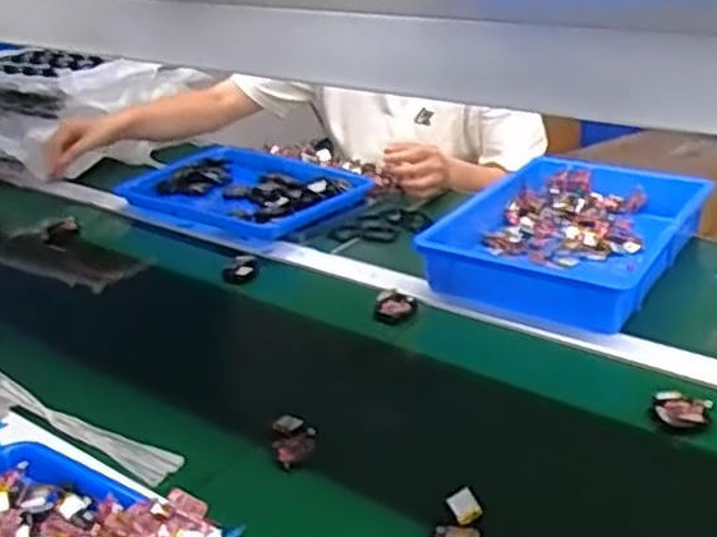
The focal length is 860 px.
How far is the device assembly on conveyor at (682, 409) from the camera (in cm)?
75.8
